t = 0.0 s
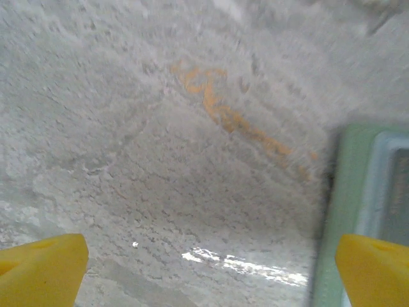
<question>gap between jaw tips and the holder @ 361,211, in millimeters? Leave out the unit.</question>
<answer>74</answer>
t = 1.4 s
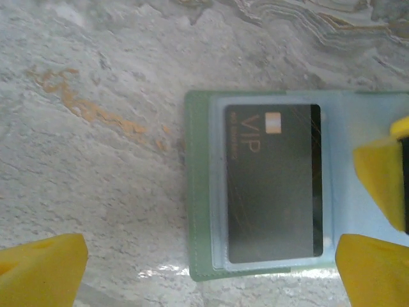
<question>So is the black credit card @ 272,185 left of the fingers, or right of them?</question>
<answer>right</answer>
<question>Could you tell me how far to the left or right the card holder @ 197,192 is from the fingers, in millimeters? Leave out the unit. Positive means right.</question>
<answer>-8</answer>
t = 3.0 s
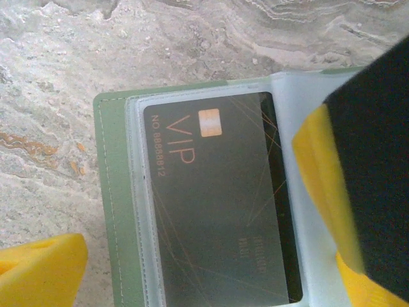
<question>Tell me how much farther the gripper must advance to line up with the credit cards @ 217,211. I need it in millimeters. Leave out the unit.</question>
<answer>10</answer>
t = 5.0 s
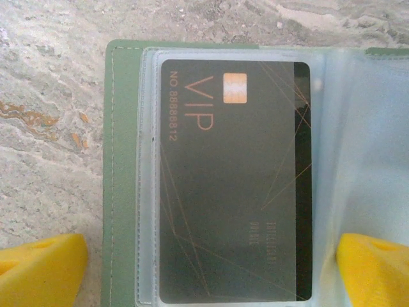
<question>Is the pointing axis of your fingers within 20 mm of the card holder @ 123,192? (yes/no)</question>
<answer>No.</answer>
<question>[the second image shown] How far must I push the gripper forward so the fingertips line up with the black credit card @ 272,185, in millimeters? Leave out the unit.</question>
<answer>46</answer>
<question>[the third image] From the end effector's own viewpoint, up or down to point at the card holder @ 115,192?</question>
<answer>up</answer>
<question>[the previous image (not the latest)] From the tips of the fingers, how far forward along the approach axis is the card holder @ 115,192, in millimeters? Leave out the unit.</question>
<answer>19</answer>
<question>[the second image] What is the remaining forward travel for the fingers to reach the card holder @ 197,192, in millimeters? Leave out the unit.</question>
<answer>50</answer>
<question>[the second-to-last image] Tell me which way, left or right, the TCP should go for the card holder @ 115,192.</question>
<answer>left</answer>
